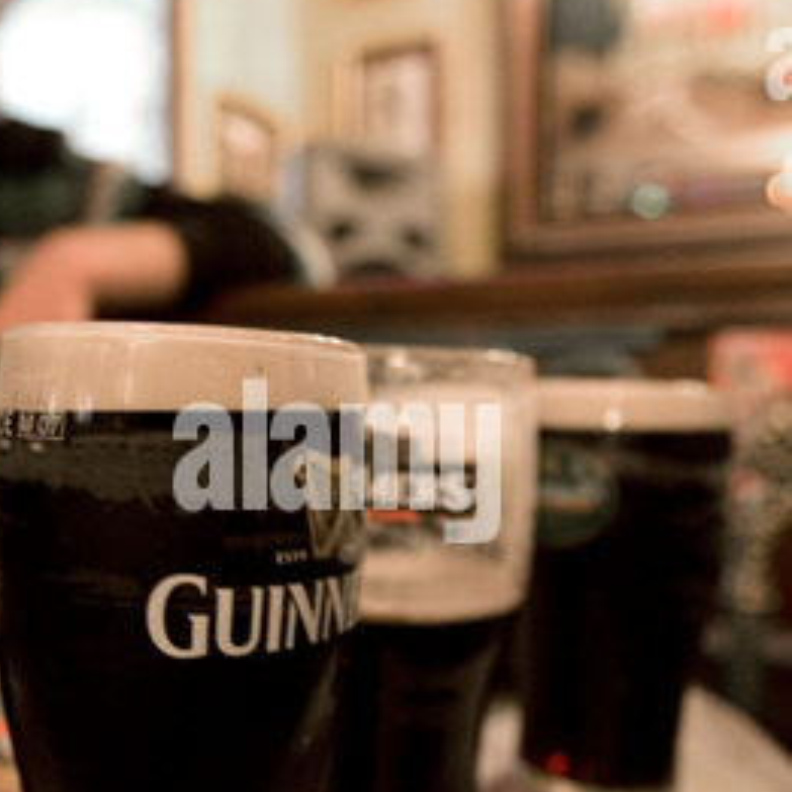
The distance from the camera to the pint glass of guinness at (x=168, y=675) is 30.8 cm.
The glass rim at (x=177, y=335) appears at a camera distance of 30.6 cm.
At full length, the glass rim at (x=177, y=335) measures close to 7.3 cm.
